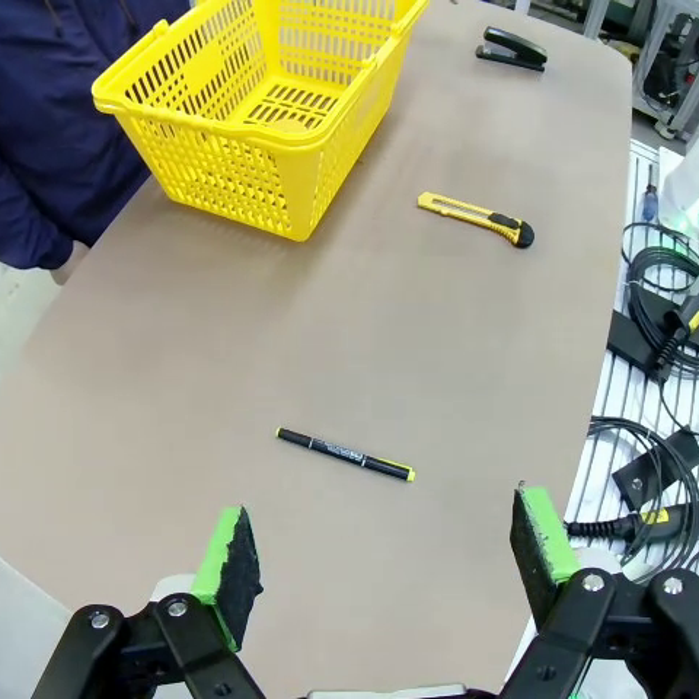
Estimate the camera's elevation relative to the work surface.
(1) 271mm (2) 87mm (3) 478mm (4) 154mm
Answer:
3
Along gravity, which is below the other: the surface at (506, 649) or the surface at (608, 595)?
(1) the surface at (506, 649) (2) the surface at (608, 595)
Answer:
1
